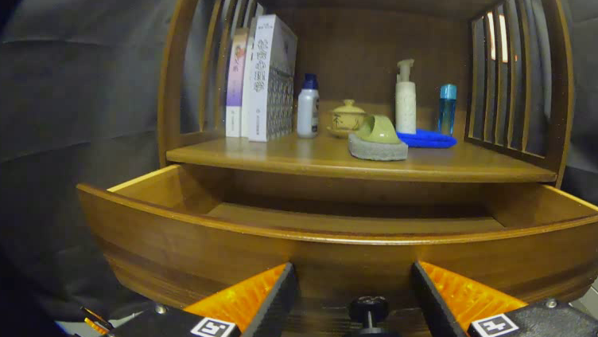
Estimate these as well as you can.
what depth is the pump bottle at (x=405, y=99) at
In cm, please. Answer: The camera is 48.3 centimeters from the pump bottle at (x=405, y=99).
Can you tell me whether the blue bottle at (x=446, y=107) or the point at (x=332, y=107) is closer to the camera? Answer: The blue bottle at (x=446, y=107), by the look of it.
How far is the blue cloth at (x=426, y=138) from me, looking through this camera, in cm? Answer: It's about 42.5 centimeters away.
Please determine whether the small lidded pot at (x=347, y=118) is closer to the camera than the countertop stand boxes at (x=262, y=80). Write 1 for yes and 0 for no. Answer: 0
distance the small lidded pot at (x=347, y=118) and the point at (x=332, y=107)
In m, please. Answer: Around 0.131 meters.
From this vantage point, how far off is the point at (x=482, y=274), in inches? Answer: I'd say 5.0 inches.
